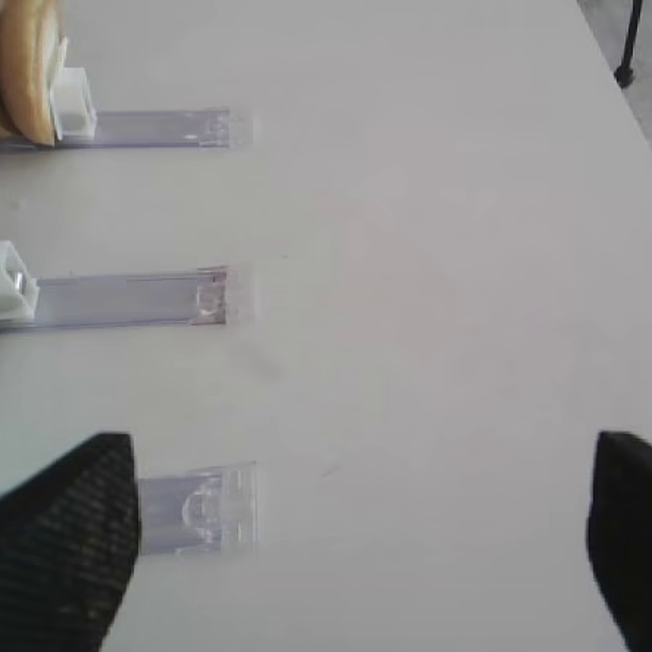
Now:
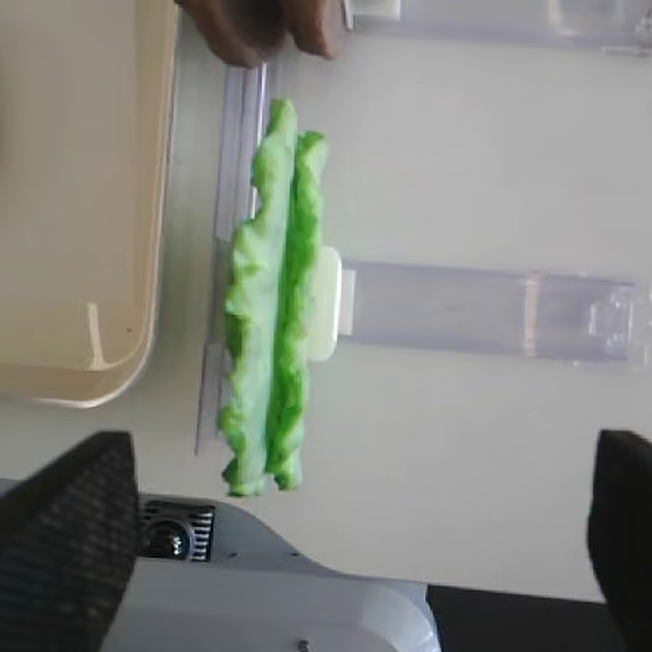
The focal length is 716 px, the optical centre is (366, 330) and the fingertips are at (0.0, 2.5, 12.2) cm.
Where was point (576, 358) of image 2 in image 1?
[179, 547]
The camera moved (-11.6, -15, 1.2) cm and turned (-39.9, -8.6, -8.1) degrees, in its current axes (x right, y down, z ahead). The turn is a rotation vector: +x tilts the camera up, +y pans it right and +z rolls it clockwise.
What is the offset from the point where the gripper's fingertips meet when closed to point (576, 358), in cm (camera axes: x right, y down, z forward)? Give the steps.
Same point in image 1: (179, 547)
Lens distortion: small
Without the rotation = (179, 547) rotated by (39.9, 8.6, 8.1) degrees = (296, 5)
Disparity in y = 5 − 358 = -353 px
Pixels from centre = 5 − 330 = -325 px
Depth = (focal length × move down − pixels from centre × move ahead) ÷ disparity = (716 × (-15) − (-325) × 1.2) ÷ (-353) = (-10740 − (-390)) ÷ (-353) = -10350 ÷ (-353) = 29.3 cm
Right of the camera = (x − centre x) × depth ÷ focal length = (576 − 366) × 29.3 ÷ 716 = 8.6 cm
Down from the camera = (y − centre y) × depth ÷ focal length = (358 − 330) × 29.3 ÷ 716 = 1.1 cm
From the fingertips = (right, down, depth) − fingertips = (8.6, 1.1, 29.3) − (0.0, 2.5, 12.2) = (8.6, -1.4, 17.1) cm
Between the fingers? no
